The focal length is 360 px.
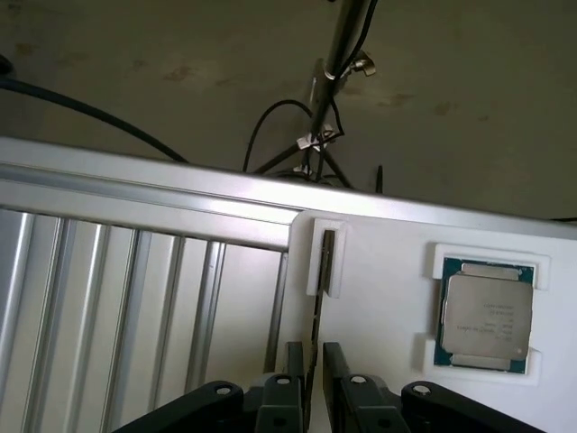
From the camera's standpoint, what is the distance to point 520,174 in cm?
107.2

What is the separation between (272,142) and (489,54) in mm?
739

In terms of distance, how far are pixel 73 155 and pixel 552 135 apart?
4.322 feet

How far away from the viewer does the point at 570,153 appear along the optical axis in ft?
3.56

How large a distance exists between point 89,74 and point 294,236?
3.826 feet

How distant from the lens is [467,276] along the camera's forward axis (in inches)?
6.73

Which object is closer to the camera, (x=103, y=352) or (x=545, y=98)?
(x=103, y=352)

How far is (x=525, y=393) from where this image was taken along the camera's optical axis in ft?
0.59

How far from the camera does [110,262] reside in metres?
0.19

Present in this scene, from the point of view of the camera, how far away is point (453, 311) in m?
0.17

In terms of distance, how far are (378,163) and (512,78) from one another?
51.6 centimetres

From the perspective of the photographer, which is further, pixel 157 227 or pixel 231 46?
pixel 231 46

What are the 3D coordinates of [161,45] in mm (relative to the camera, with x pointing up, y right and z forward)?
(539, -388, 1083)

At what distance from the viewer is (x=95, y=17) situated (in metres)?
1.09

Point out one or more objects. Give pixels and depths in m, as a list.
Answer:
- processor chip [486, 316]: 0.170 m
- white holder [379, 271]: 0.183 m
- ram [317, 308]: 0.180 m

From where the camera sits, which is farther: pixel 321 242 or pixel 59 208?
pixel 59 208

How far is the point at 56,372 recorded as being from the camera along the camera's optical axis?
0.606ft

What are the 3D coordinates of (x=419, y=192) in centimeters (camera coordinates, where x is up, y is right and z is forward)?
(8.4, 39.2, 105.3)
